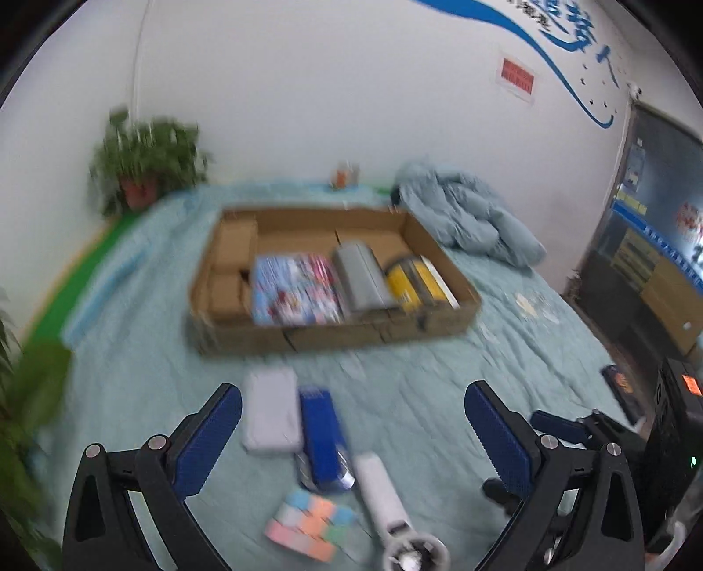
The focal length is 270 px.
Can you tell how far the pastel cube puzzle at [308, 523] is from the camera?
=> 173 millimetres
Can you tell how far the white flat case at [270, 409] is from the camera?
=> 284 millimetres
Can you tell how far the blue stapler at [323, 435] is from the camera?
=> 250 millimetres
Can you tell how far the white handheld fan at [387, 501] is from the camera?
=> 219 millimetres
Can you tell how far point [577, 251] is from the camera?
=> 1722 millimetres
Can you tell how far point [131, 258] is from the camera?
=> 440 millimetres
